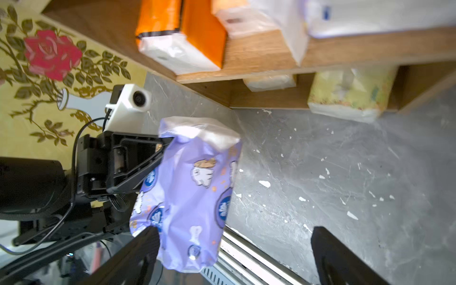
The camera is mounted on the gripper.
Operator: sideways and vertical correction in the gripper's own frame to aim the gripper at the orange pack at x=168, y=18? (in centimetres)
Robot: Left: 6.4cm / up: 12.0cm.
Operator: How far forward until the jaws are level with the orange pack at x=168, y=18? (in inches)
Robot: 5.0in.
